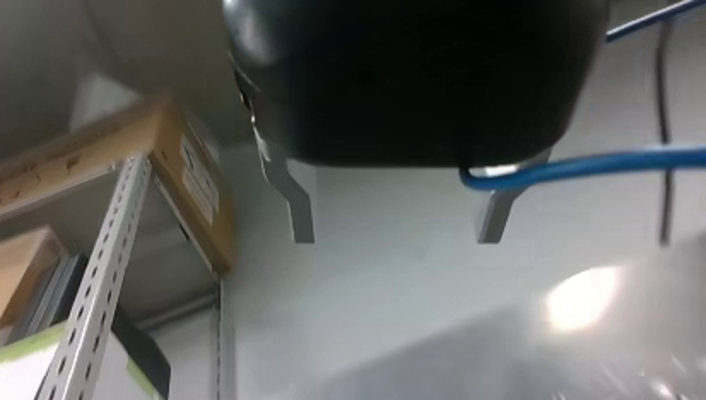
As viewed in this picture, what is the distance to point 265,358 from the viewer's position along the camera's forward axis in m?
1.197

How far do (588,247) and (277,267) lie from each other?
806mm

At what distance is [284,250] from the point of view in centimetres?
152.4

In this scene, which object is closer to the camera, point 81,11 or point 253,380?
point 253,380

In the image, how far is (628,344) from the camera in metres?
0.182

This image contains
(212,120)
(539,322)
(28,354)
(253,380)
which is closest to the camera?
(539,322)

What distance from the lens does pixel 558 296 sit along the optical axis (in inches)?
8.24

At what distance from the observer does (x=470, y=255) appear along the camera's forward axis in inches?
50.07

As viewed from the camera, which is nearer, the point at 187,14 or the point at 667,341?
the point at 667,341

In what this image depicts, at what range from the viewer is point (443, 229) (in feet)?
4.558

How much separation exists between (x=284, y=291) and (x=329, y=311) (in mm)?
169

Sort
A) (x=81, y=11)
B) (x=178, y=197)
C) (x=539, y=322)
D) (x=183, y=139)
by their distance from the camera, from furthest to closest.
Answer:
(x=81, y=11)
(x=183, y=139)
(x=178, y=197)
(x=539, y=322)

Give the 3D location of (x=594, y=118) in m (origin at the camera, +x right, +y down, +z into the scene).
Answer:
(0.656, -0.221, 1.422)

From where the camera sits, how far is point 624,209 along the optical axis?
120.7 cm

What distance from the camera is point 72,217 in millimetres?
1230

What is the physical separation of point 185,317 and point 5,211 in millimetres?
494

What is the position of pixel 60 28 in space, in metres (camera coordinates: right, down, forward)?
(-0.953, -0.560, 1.720)

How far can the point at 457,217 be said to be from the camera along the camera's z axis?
1411mm

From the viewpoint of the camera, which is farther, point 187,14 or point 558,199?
point 187,14

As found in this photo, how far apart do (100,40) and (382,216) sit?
113.9cm

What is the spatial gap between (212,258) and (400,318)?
0.553m

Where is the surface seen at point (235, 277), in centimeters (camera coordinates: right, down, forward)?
(-33.6, 22.2, 147.6)

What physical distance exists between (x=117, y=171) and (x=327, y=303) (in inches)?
22.94
